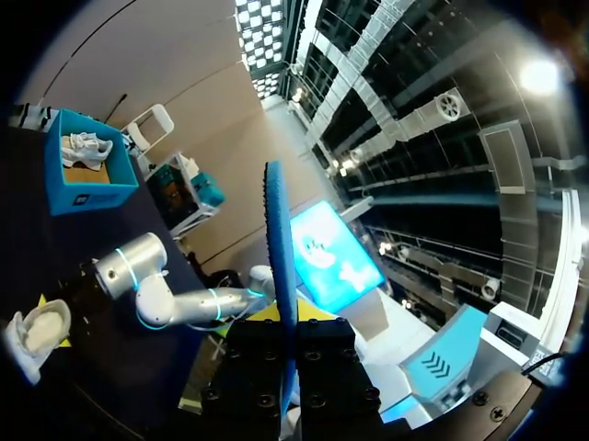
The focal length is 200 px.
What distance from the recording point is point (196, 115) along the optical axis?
1933mm

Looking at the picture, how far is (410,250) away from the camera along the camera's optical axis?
17.985 ft

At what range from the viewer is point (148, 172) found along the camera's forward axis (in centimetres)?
186.5

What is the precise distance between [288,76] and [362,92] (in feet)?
11.656

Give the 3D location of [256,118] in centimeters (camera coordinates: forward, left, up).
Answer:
(231.4, 49.1, 143.0)

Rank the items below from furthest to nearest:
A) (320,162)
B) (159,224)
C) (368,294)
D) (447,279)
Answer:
(320,162)
(447,279)
(368,294)
(159,224)

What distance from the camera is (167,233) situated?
85.2 centimetres

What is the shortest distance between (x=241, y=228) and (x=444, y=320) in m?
6.770

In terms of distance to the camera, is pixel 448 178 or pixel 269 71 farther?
pixel 269 71

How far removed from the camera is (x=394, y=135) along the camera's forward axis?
3.483 m

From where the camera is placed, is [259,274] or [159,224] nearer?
[259,274]

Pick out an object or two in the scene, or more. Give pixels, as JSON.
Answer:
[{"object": "insole", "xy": [278, 239]}]

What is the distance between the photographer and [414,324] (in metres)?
2.203

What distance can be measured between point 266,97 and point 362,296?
7.746 metres

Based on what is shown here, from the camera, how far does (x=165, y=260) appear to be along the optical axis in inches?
15.70

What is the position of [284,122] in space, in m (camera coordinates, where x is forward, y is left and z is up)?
(6.910, 0.314, 4.031)

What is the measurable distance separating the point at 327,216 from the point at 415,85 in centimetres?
335.3

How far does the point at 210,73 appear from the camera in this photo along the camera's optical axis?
1628 mm
